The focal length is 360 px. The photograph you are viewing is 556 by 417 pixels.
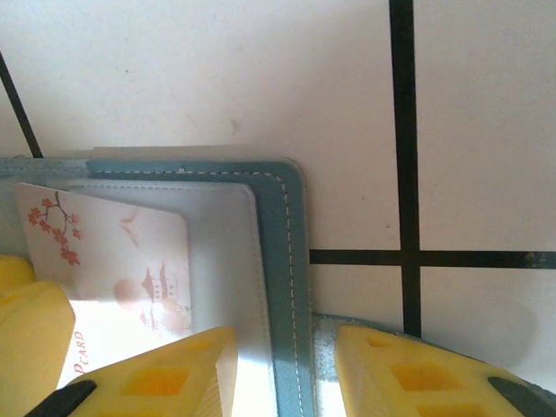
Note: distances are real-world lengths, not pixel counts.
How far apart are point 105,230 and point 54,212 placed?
0.059 feet

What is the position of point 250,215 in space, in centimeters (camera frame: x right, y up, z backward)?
(-0.6, -0.2, -8.1)

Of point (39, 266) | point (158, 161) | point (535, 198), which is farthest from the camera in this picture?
point (39, 266)

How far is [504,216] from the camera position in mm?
67

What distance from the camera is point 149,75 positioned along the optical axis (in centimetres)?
8.1

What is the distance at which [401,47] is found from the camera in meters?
0.06

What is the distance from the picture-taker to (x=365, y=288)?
0.08 m

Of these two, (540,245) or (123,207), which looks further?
(123,207)

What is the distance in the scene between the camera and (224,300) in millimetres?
92

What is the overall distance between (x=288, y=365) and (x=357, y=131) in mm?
64

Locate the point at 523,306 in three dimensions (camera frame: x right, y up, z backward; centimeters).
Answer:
(5.1, -2.1, -7.3)

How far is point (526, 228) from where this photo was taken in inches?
2.64

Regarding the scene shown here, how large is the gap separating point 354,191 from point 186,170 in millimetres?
40

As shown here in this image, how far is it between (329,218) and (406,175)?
0.02 meters

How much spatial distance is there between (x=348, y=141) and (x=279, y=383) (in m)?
0.07

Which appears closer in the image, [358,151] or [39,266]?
[358,151]

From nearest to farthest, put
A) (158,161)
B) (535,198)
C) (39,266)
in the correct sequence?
(535,198) → (158,161) → (39,266)

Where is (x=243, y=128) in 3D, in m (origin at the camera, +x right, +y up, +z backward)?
(-0.007, 0.018, -0.078)

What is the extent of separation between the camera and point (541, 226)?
0.217 feet

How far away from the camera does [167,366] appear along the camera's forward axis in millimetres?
70

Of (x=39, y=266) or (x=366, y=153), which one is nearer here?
(x=366, y=153)

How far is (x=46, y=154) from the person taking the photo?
101 mm

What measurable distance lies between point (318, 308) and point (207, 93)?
2.29 inches
